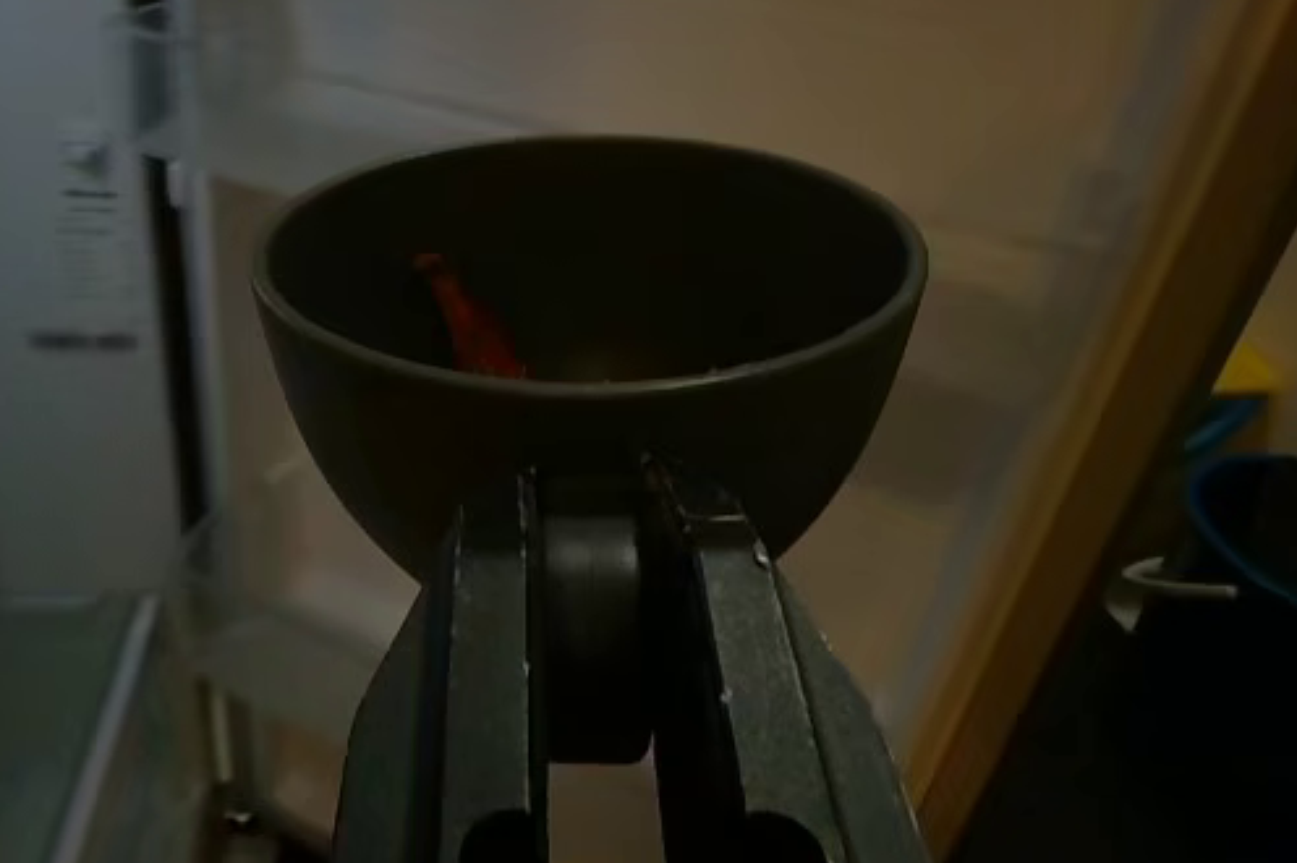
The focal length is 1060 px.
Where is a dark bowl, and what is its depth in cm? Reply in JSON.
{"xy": [704, 302], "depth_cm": 18.2}
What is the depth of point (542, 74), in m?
0.521
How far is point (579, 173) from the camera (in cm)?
18.4
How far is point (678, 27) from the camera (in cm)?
49.6
